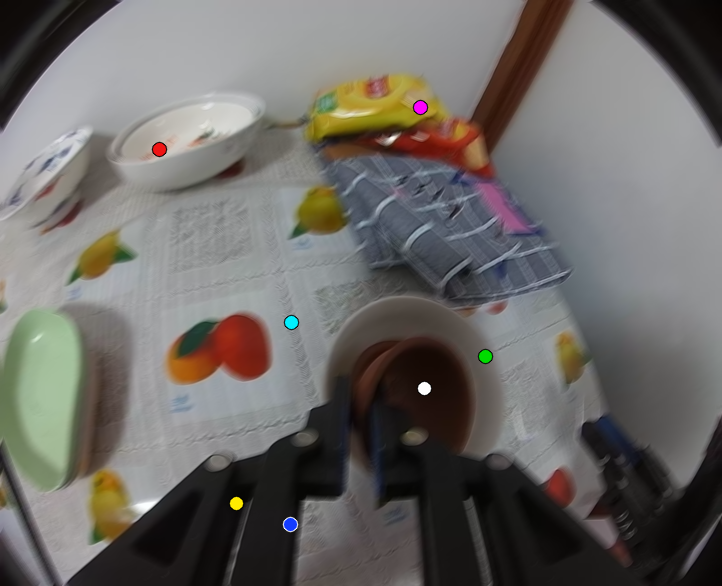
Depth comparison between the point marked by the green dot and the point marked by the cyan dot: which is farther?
the point marked by the cyan dot
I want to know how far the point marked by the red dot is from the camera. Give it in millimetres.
about 253 millimetres
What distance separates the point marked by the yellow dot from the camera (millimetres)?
about 58 millimetres
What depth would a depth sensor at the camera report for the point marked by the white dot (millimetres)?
about 133 millimetres
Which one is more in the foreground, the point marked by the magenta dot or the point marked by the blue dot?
the point marked by the blue dot
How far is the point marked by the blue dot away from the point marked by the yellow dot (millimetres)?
about 23 millimetres
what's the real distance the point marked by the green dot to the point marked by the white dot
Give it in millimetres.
about 71 millimetres
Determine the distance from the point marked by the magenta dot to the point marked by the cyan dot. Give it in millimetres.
about 303 millimetres
